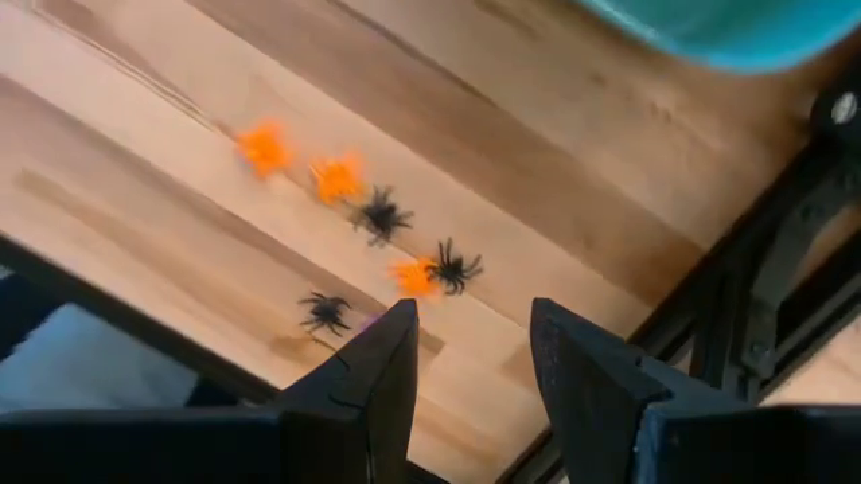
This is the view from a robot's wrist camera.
Seen from the camera, would moving leftward make the gripper's sideways miss of the small black plastic spider at [327, 309] worse?
no
In top-left-origin pixel coordinates, is the y of the orange plastic spider at [337, 170] minus the y of the small black plastic spider at [327, 309] positive or negative?
negative
